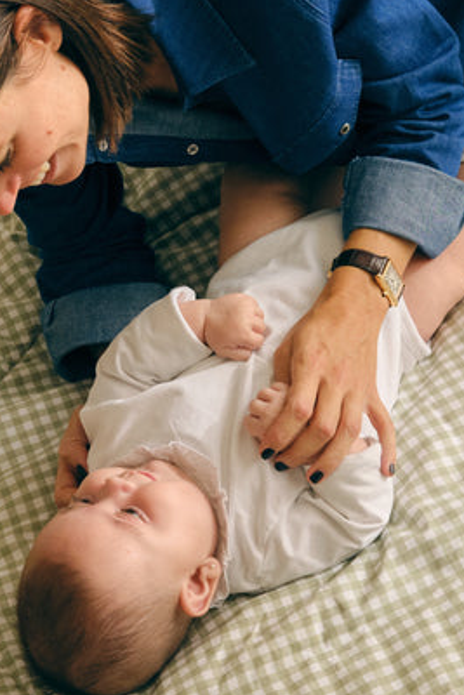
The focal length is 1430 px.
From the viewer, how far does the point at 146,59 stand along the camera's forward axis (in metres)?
1.33

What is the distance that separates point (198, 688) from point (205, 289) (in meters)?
0.47

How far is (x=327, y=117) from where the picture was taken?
4.62 feet

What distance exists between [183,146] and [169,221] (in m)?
0.26

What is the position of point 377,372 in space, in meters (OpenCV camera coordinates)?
(0.14, 0.02, 1.43)

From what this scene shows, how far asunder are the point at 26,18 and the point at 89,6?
8 centimetres

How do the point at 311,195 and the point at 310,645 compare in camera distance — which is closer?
the point at 310,645

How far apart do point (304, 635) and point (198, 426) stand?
0.22 m

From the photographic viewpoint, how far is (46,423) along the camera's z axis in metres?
1.57

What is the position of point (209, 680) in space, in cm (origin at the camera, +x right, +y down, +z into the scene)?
(-2, 31, 133)

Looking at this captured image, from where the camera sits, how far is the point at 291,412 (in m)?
1.32

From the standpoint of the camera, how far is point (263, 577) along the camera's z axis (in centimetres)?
138

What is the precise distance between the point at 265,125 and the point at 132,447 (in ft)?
1.14

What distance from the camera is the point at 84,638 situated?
1.29 metres

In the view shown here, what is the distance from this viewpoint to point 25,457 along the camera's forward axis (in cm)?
154

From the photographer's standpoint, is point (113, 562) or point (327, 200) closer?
point (113, 562)

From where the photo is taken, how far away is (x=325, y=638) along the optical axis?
1340 mm

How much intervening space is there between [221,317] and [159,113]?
21 cm

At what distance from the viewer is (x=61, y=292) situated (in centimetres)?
159

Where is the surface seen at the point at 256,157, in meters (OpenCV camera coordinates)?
(0.03, -0.20, 1.53)
